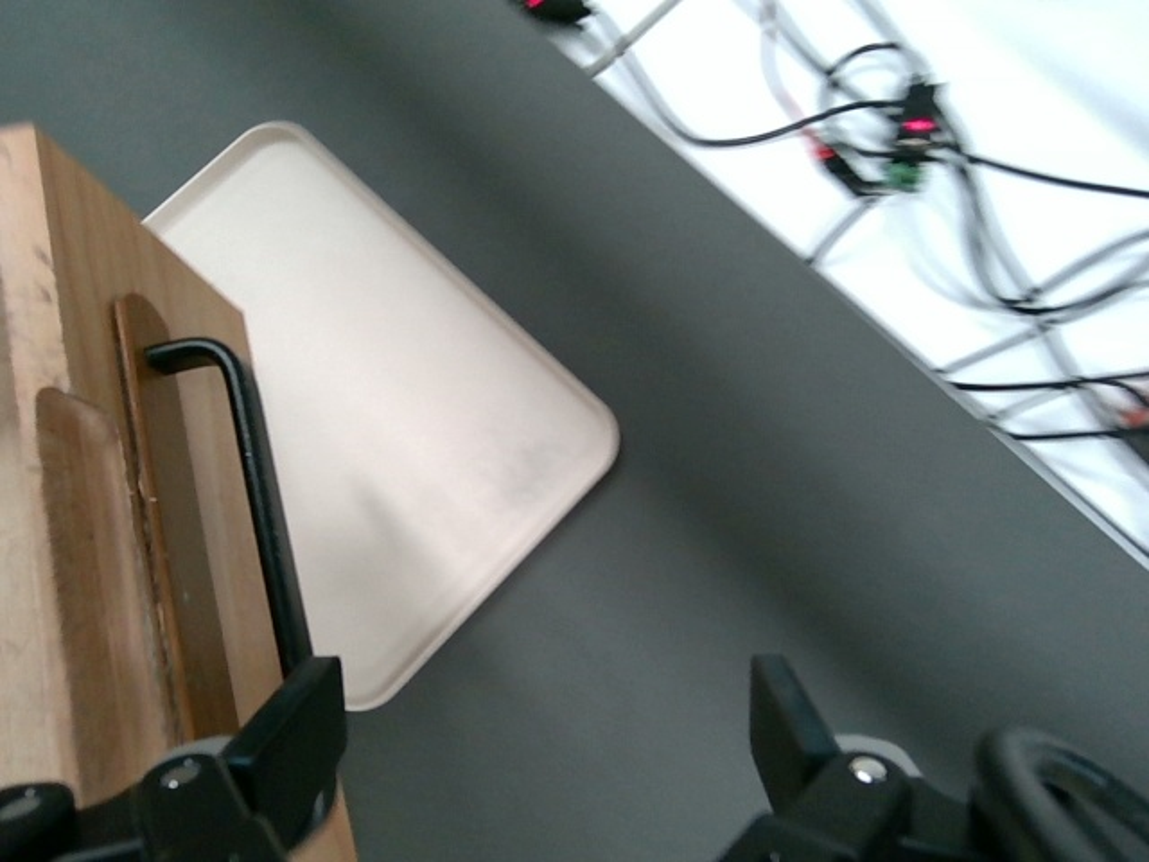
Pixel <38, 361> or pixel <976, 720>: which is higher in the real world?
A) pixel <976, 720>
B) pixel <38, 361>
B)

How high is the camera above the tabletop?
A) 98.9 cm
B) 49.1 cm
B)

